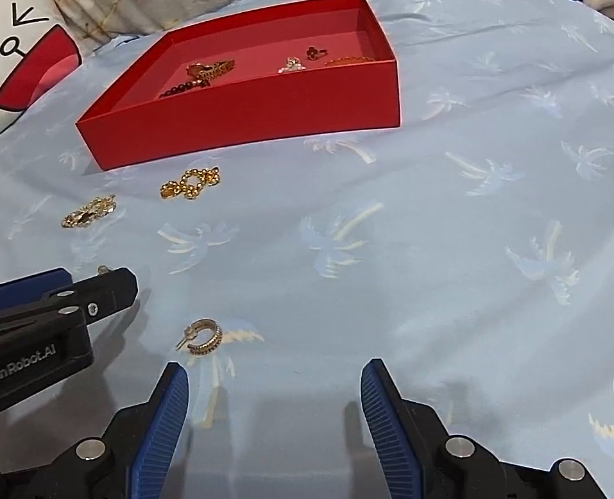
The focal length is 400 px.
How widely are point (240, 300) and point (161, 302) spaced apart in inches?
1.68

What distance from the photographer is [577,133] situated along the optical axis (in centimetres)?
23.7

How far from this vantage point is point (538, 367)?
133mm

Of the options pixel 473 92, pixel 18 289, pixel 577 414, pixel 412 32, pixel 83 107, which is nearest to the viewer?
pixel 577 414

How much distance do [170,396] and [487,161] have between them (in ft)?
0.712

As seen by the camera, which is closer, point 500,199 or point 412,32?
point 500,199

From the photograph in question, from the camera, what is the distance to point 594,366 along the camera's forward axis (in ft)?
0.414

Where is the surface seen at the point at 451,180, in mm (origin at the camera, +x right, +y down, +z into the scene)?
(84, -40, 217)

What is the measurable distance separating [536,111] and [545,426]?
0.238 metres

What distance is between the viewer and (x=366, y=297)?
17.2cm

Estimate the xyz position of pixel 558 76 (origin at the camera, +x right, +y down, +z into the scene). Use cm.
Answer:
(24.5, -17.0, 30.2)

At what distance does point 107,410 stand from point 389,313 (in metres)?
0.131

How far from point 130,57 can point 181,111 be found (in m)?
0.350

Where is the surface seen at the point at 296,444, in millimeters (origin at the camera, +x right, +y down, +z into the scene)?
(-3, 70, 131)

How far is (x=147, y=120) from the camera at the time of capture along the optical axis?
10.40 inches

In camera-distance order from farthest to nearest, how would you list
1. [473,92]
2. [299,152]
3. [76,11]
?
[76,11]
[473,92]
[299,152]

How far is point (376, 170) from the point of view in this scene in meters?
0.234

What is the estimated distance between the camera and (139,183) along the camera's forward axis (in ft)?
0.890

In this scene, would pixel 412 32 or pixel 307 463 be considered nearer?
pixel 307 463

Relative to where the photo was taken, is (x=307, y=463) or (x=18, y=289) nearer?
(x=307, y=463)

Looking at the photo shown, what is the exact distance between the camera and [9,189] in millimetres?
326

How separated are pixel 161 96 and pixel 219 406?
326 mm

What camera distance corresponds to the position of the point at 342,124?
0.265 metres
